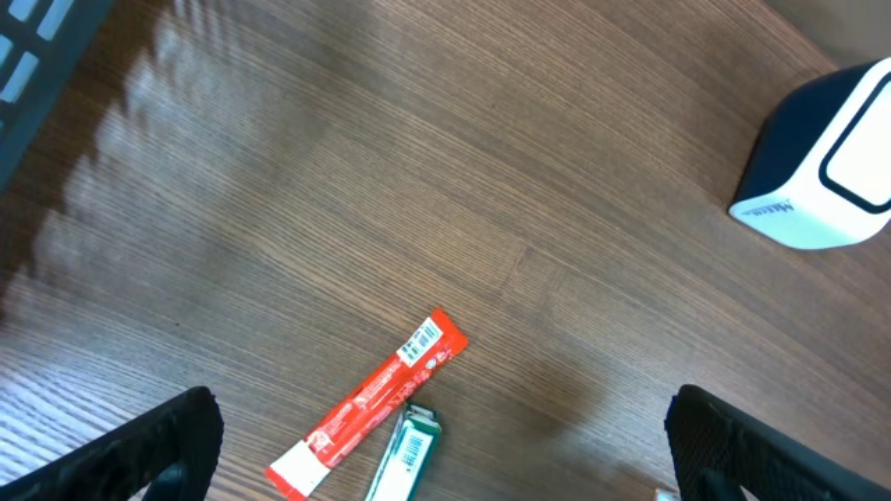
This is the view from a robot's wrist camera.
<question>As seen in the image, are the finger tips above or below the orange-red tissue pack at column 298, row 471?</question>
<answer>above</answer>
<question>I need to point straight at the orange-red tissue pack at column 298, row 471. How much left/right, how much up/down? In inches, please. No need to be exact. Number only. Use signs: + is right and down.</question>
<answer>[-4, 7]</answer>
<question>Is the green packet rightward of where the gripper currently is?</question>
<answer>no</answer>
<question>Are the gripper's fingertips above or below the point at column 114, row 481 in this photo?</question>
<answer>above</answer>
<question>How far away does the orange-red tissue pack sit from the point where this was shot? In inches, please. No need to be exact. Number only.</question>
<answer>12</answer>
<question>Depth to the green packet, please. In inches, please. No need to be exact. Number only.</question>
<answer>11</answer>
